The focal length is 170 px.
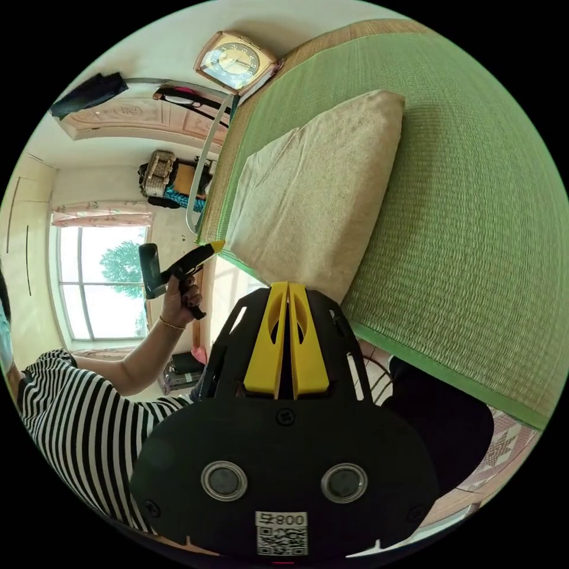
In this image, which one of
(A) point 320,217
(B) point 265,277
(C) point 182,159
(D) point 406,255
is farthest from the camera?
(C) point 182,159

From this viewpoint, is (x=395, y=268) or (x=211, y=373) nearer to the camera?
(x=211, y=373)

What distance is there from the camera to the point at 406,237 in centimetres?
13.1

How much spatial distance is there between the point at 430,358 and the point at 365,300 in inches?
3.37

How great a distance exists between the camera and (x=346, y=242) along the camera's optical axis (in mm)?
153

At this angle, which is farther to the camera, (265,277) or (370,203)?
(265,277)

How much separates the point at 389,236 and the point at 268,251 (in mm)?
156

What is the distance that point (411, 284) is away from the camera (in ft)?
0.417

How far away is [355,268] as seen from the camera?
0.527ft

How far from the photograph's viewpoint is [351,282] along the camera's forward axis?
166mm

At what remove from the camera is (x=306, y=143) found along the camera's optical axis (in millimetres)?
185

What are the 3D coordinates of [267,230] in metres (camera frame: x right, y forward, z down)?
(-0.030, 0.240, -0.085)

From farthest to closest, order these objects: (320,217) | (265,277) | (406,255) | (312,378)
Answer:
(265,277) → (320,217) → (406,255) → (312,378)

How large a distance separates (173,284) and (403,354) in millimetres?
364

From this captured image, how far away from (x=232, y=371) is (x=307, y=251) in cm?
15.1

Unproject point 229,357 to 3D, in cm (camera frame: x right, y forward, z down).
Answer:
(-2.6, 6.8, 3.0)

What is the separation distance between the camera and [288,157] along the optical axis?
0.216 meters

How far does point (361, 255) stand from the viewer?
0.515 feet

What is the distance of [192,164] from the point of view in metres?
1.493

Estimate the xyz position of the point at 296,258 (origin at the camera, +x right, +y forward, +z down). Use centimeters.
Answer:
(1.0, 19.6, -3.5)

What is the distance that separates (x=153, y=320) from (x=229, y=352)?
125.51 inches

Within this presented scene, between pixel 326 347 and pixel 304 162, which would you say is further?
pixel 304 162

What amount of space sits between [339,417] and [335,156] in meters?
0.231
